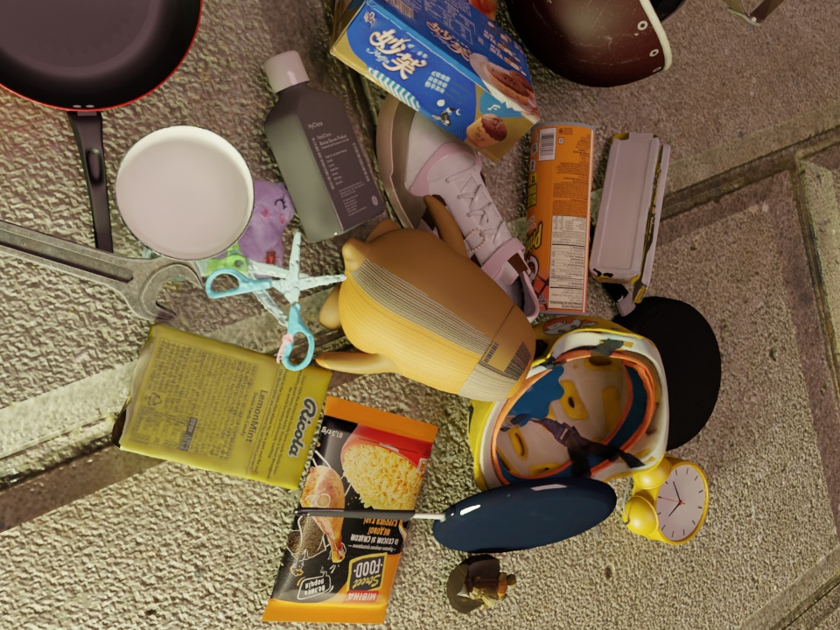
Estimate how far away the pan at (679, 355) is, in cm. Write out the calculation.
Edge pixels: (644, 297), (701, 430)
True size across the line of sight ≈ 18.4 cm
Size in the image = sqrt((701 - 644)^2 + (430 - 297)^2) = 145 px
Focal length ≈ 800 px
Depth = focal length * true size / size in the image = 800 * 18.4 / 145 = 101.5 cm
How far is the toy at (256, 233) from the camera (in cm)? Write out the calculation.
Edge pixels: (261, 179), (209, 273)
True size across the line of sight ≈ 10.3 cm
Size in the image = sqrt((261 - 209)^2 + (273 - 179)^2) = 107 px
Depth = focal length * true size / size in the image = 800 * 10.3 / 107 = 77.0 cm
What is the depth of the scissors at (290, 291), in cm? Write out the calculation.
Edge pixels: (212, 271), (309, 363)
True size across the line of sight ≈ 12.2 cm
Size in the image = sqrt((309 - 212)^2 + (363 - 271)^2) = 134 px
Depth = focal length * true size / size in the image = 800 * 12.2 / 134 = 72.8 cm
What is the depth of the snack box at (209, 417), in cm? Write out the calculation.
Edge pixels: (130, 384), (314, 433)
True size across the line of sight ≈ 17.9 cm
Size in the image = sqrt((314 - 130)^2 + (433 - 384)^2) = 190 px
Depth = focal length * true size / size in the image = 800 * 17.9 / 190 = 75.4 cm
